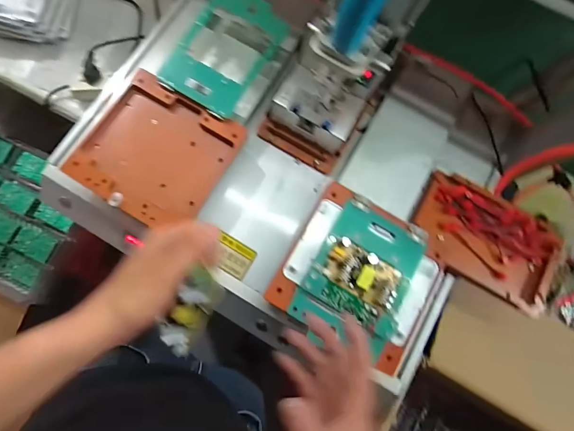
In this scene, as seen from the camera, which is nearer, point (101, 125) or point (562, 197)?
point (101, 125)

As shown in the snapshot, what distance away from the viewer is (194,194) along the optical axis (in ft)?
1.618

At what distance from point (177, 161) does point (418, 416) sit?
758 mm

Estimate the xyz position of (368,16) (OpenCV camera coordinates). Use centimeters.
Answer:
(7.2, -18.0, 31.8)

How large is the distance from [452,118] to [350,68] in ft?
1.069

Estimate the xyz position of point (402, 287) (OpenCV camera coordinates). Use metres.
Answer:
(0.155, 0.098, 0.483)

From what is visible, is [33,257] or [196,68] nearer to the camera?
[196,68]

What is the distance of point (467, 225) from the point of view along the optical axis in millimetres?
577

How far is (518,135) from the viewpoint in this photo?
0.624 metres

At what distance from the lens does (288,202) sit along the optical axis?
1.906 feet

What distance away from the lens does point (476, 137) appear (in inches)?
25.09

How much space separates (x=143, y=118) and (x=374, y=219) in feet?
1.244

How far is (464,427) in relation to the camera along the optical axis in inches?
32.82

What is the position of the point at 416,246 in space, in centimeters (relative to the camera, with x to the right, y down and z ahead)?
(17.9, 4.3, 50.2)

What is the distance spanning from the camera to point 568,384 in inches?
27.98

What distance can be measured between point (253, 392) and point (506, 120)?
0.711 m

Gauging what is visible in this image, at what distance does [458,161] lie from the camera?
0.635m

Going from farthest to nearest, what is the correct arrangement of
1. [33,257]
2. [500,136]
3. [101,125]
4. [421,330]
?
1. [33,257]
2. [500,136]
3. [421,330]
4. [101,125]

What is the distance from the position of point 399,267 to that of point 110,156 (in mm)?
448

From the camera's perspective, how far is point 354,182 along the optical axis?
619 mm

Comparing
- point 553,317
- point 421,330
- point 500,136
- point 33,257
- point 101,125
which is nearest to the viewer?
point 101,125

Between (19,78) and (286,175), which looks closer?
(286,175)

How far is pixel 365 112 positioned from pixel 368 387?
0.440 m
